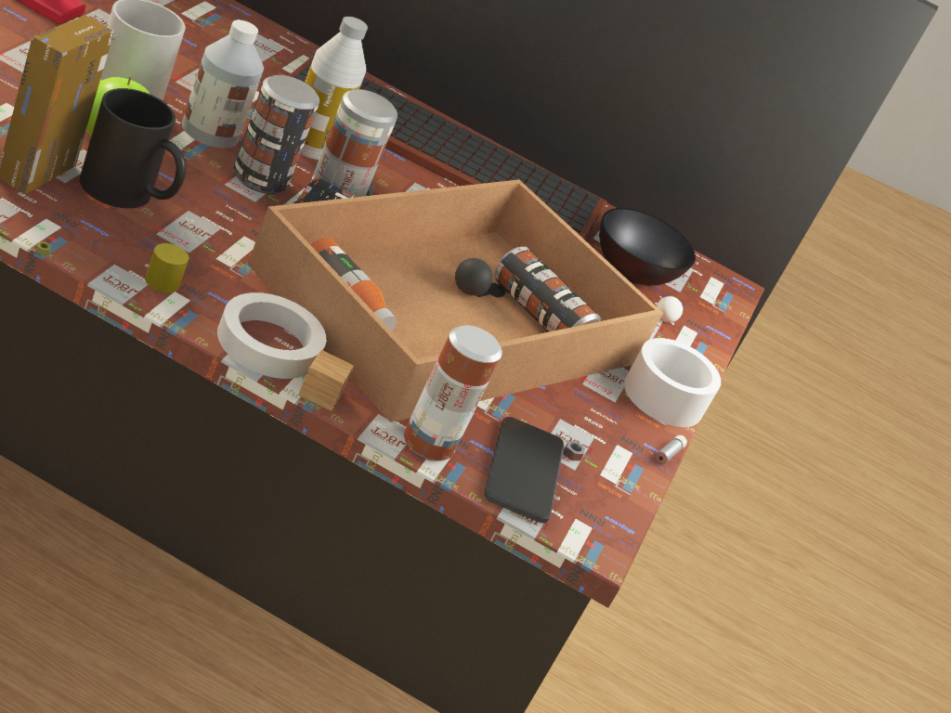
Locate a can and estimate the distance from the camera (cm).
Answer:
(276, 134), 182.1 cm

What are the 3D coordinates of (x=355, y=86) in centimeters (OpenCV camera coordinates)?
(-14.2, -31.8, 193.3)

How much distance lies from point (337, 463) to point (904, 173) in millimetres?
3191

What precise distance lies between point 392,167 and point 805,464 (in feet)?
6.358

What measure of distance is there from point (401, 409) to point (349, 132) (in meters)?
0.398

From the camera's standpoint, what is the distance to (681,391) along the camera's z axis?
178.0cm

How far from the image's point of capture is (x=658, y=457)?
1.735 metres

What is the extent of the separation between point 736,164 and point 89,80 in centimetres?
84.0

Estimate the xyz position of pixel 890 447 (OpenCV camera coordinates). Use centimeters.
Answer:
(98.9, 21.6, 391.5)

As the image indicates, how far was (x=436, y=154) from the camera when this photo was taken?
2068 millimetres

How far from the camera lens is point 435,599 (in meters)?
2.576

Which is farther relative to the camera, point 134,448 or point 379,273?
point 134,448

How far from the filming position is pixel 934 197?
17.146ft

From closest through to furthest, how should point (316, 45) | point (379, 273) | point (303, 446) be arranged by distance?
1. point (379, 273)
2. point (316, 45)
3. point (303, 446)

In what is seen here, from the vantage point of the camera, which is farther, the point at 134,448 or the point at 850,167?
the point at 850,167

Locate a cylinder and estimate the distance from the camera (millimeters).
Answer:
[166, 267], 1628 millimeters

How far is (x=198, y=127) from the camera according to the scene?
1.897 metres

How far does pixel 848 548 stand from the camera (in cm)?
350.6

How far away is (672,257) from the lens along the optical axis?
207.0 cm
